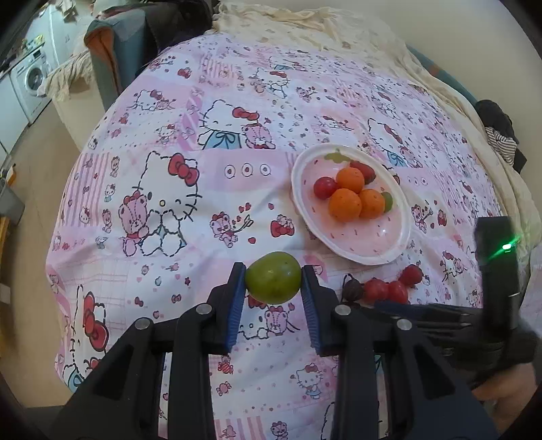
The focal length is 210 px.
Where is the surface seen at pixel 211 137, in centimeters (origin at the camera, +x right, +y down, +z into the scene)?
(-8.2, -10.9, 26.1)

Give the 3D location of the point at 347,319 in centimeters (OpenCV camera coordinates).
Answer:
(2.9, 3.9, 7.0)

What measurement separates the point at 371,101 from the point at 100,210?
1.984 ft

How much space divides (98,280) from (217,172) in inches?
7.32

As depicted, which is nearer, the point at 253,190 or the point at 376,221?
the point at 253,190

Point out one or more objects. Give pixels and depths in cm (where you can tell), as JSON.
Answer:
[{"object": "pink plate", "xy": [379, 243], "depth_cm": 26.3}, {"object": "green round fruit", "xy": [272, 277], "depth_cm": 10.7}, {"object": "Hello Kitty cloth", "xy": [169, 203], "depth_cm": 21.5}, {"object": "washing machine", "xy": [32, 78]}]

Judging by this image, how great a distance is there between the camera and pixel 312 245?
237 millimetres

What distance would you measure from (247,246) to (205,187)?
3.34 inches

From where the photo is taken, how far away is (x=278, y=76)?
16.10 inches

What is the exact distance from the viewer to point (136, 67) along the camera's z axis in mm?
291

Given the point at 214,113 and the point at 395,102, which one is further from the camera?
the point at 395,102

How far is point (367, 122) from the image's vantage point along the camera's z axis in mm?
386

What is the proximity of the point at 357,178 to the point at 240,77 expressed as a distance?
32.2 centimetres

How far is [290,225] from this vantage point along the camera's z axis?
0.236 meters

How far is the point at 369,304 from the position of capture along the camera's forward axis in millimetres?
211

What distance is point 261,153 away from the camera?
26.9cm

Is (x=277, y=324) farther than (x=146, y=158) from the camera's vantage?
No

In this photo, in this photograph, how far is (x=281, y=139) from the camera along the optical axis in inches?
11.64
